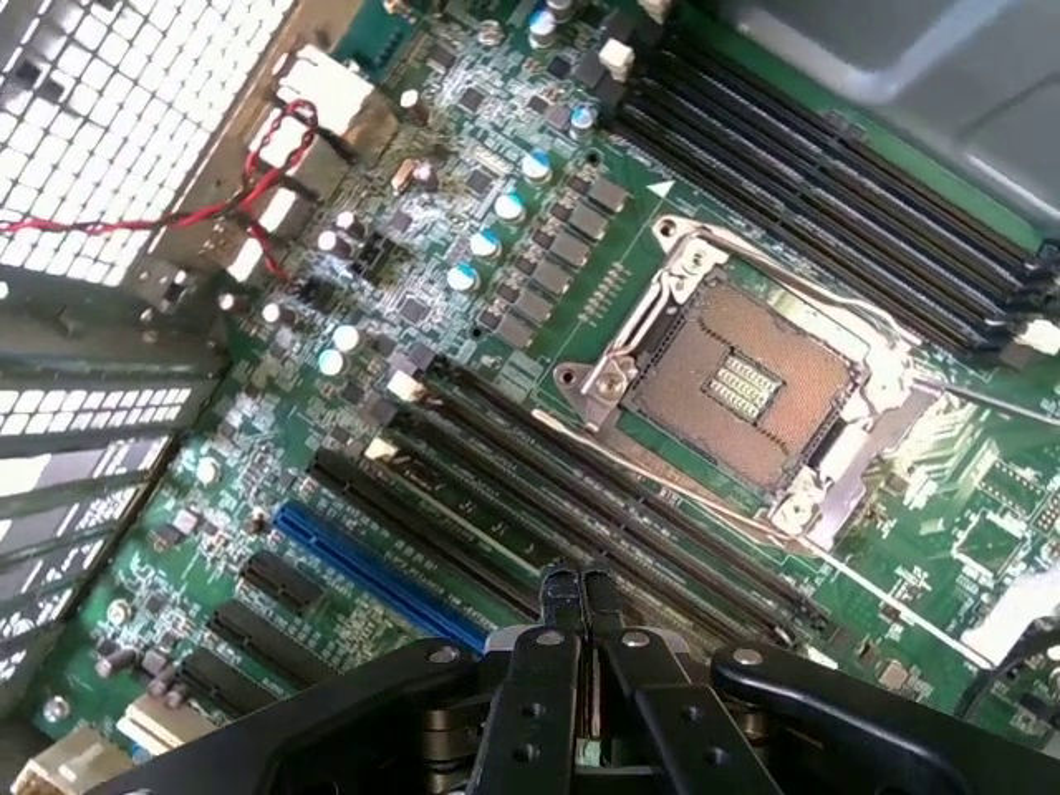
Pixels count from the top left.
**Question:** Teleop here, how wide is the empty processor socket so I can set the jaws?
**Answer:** 5.7 cm

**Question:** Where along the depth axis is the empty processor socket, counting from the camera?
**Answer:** 20.4 cm

